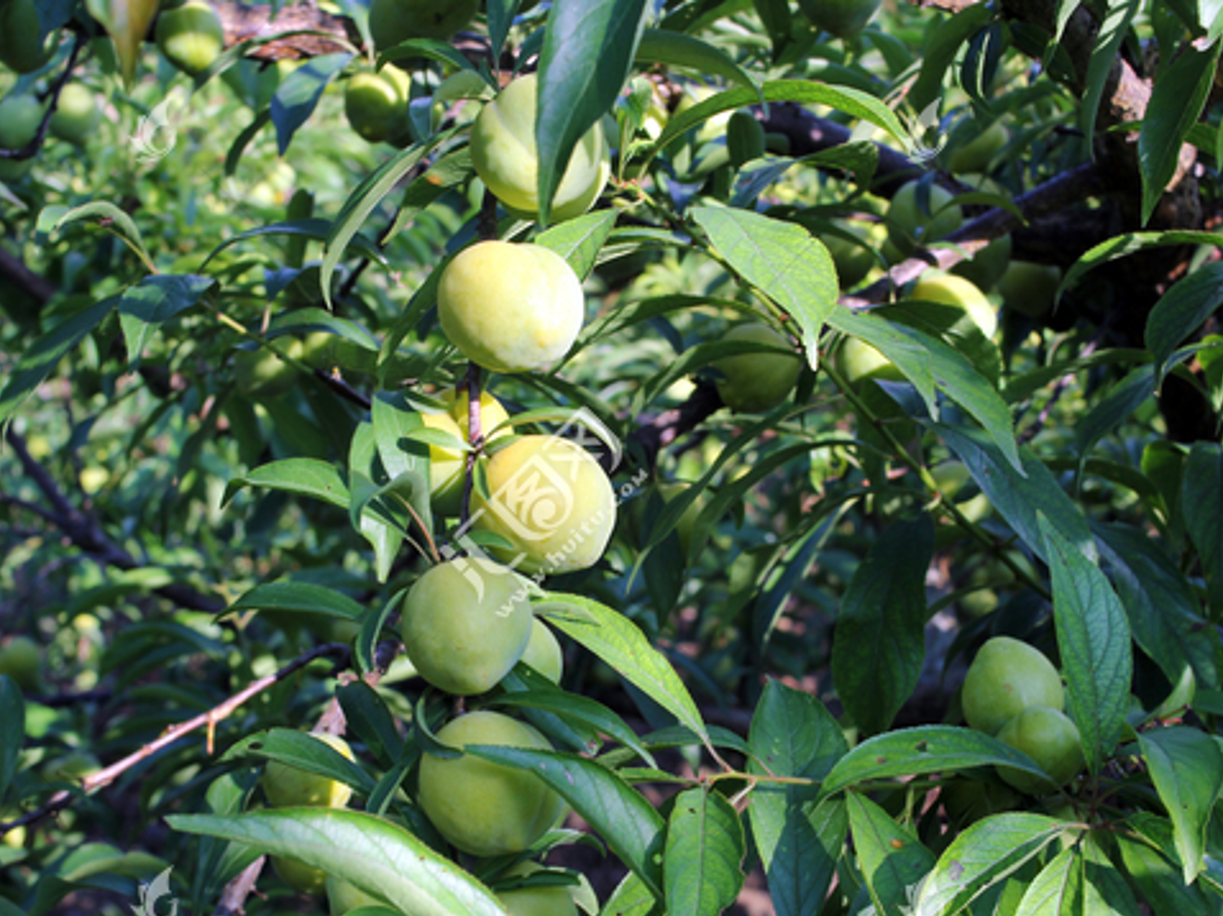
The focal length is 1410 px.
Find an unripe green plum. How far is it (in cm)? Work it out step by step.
Position in the image: (487, 789)
Endpoints: (456, 720), (512, 850)
Apparent span = sqrt((512 - 456)^2 + (850 - 720)^2) = 142 px
Real span: about 4.2 cm
Distance from the camera = focal length * real span / apparent span = 1410 * 4.2 / 142 = 41.7 cm
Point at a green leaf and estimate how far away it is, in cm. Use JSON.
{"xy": [791, 807], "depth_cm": 44.2}
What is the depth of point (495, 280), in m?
0.415
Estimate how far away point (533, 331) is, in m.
0.420
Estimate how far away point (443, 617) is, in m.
0.409
